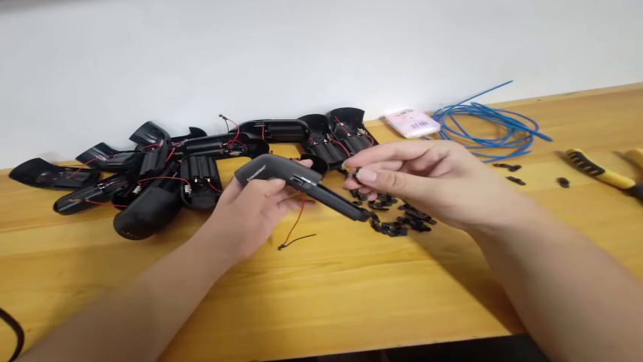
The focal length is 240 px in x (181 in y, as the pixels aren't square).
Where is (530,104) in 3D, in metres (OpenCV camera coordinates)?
(0.366, -0.189, 0.539)

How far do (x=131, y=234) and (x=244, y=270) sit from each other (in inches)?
5.88

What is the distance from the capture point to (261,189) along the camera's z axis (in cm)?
19.7

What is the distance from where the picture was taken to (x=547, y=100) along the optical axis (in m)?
0.55

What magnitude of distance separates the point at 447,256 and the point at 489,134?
302 millimetres

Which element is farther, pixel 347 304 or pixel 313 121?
pixel 313 121

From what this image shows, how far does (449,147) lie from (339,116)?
26.0cm

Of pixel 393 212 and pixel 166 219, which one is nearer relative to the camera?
pixel 166 219

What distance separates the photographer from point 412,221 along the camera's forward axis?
1.119 ft

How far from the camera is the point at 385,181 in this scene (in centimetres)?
21.0

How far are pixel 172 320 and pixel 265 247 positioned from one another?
13.0cm

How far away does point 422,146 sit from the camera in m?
0.22

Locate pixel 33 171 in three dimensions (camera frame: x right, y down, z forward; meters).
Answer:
(-0.486, -0.018, 0.299)

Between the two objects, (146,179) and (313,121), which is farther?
(313,121)

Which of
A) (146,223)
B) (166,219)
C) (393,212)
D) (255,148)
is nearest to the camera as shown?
(146,223)

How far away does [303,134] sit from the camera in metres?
0.38

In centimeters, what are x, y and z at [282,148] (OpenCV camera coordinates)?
(-6.8, -7.5, 41.3)

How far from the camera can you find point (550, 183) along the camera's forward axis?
41.1cm

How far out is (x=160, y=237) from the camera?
0.29m

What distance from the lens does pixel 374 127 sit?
47.4 centimetres

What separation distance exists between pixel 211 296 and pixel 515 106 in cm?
64.3

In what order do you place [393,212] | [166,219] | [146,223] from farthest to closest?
1. [393,212]
2. [166,219]
3. [146,223]

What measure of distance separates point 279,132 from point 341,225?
209mm
